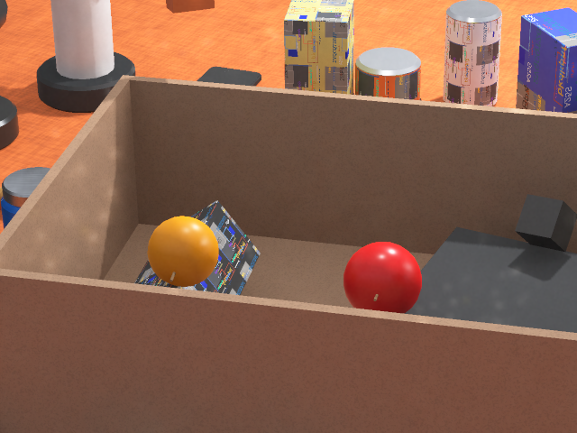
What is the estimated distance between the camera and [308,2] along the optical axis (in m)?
1.822

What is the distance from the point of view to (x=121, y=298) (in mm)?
1315

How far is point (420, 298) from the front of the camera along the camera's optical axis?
1489mm

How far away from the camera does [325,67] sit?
5.905 feet

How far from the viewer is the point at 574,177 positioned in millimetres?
1606

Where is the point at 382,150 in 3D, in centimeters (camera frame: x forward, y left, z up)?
(164.0, -9.4, 6.6)

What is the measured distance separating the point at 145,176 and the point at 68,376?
0.394m

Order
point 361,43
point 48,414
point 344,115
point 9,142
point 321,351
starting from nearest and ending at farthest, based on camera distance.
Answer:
point 321,351, point 48,414, point 344,115, point 9,142, point 361,43

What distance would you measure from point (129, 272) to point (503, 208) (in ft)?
1.251

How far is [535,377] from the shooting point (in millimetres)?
1263

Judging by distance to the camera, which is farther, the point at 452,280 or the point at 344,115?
the point at 344,115

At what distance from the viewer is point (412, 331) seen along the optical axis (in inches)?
49.92

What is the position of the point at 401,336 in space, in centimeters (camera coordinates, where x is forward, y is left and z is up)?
(127.2, -8.8, -9.3)

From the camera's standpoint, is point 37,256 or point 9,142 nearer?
point 37,256

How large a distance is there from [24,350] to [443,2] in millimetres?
1113

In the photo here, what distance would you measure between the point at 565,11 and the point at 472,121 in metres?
0.301

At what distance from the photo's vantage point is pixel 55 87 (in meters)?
1.986
